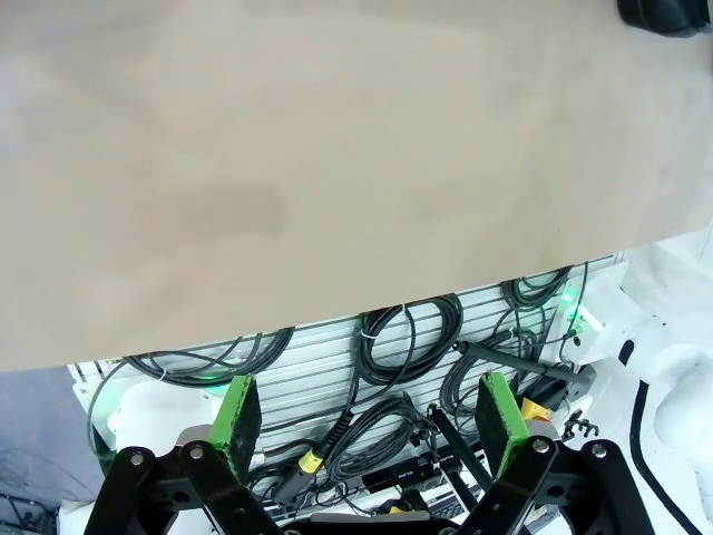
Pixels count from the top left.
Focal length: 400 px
what is distance of the spot at <578, 213> to the camera
Answer in millimetres.
Answer:
406
How much extra depth does the spot at <296, 467> have over the spot at <525, 256>, in millimetres?
Answer:
230
Is it the case that the spot at <326, 211> lies farther from the camera than the spot at <143, 98>? True or false?
Answer:
true
